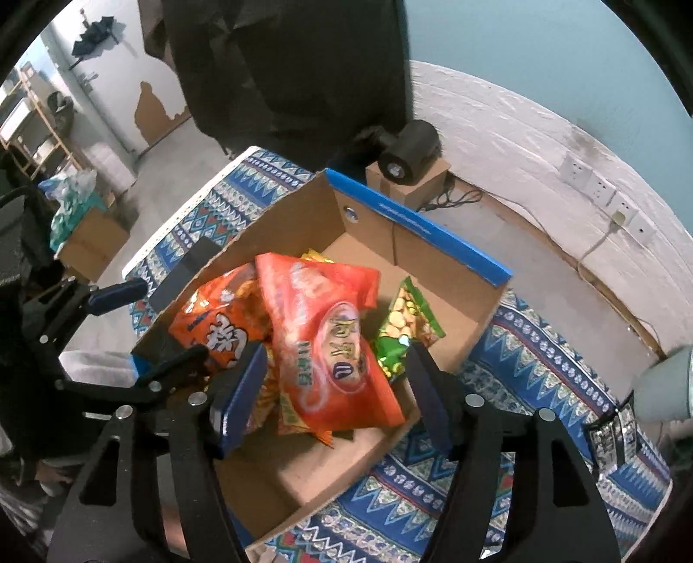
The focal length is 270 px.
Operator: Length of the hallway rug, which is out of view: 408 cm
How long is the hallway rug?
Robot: The hallway rug is 408 cm long.
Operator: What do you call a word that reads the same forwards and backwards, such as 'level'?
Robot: A word that reads the same both ways is called a palindrome.
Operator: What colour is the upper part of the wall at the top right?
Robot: Light blue
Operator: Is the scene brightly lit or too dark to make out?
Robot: Well lit and easy to make out
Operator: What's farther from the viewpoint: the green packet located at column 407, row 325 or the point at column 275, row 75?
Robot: Farther: the point at column 275, row 75
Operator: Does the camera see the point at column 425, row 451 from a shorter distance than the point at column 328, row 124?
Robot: Yes
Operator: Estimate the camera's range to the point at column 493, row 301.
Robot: It's 19.8 cm away.
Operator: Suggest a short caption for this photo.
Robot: Robot grippers over a box of snacks
